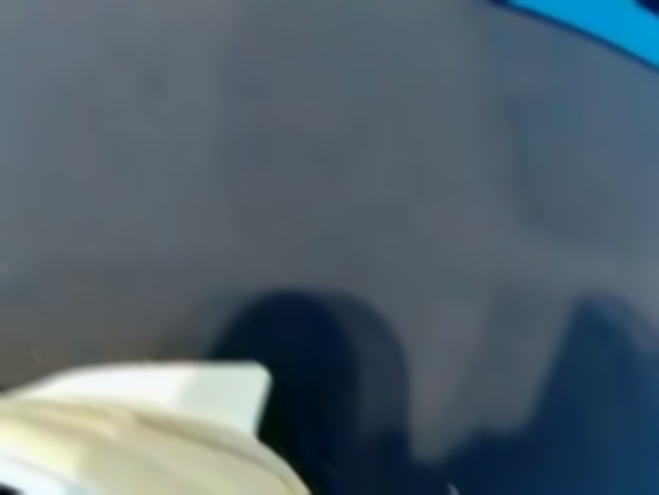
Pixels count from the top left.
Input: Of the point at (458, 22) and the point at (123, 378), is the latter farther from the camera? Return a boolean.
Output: false
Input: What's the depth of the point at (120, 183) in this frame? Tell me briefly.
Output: I'd estimate 15.7 centimeters.
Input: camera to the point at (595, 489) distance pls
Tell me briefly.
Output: Its depth is about 15.1 centimeters.
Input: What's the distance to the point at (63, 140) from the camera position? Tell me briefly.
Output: Somewhere near 15.9 centimeters.
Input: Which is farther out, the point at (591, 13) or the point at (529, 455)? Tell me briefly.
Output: The point at (591, 13), it's more distant.
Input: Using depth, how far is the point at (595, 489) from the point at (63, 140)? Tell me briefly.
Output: Best guess: 27.0 centimeters.
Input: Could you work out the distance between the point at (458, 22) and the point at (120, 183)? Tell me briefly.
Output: Close to 17.7 centimeters.
